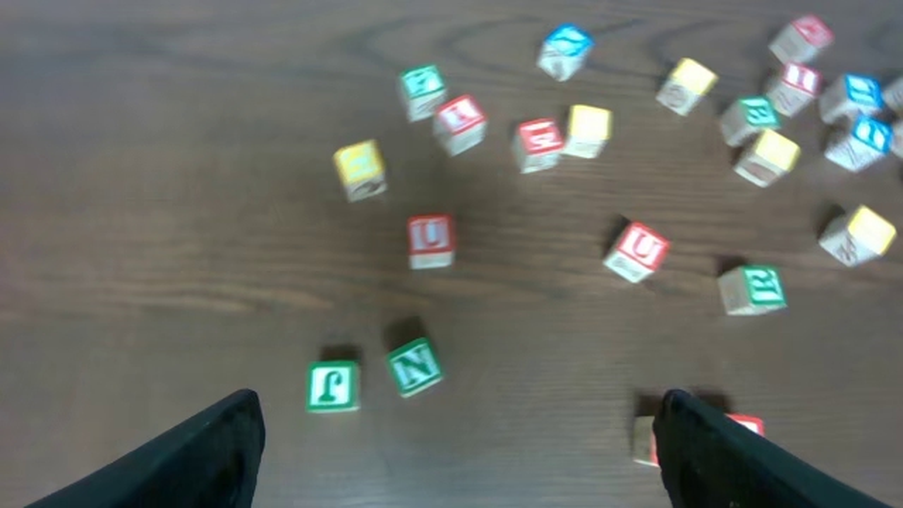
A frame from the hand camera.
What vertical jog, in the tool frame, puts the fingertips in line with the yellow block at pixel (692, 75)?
Up by 3.8 centimeters
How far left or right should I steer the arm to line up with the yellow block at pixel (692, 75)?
Right by 20.7 centimeters
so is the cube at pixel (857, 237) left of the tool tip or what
No
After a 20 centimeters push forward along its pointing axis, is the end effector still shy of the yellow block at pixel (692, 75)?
Yes
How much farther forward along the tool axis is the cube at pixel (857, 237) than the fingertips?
25.4 centimeters
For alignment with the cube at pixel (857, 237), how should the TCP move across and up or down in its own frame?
Right by 31.4 centimeters, down by 7.1 centimeters
